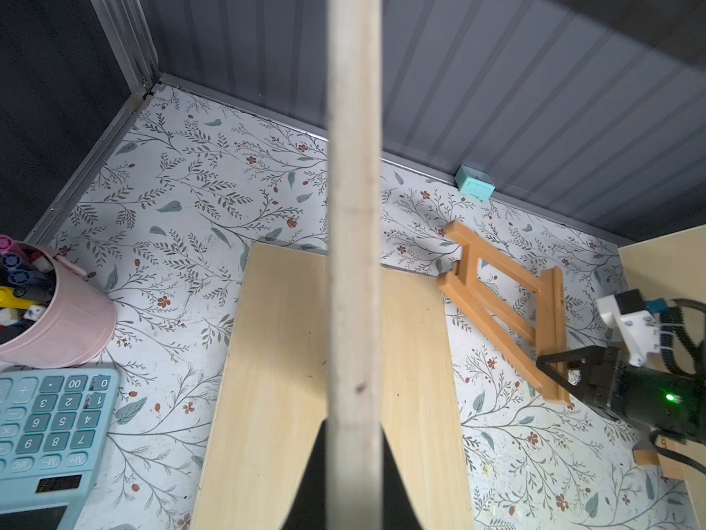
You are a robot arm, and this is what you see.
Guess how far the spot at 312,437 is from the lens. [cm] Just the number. 32.8
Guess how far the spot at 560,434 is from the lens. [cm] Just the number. 44.5
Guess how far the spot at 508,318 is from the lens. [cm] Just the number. 48.4
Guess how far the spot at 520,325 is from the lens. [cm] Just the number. 48.3
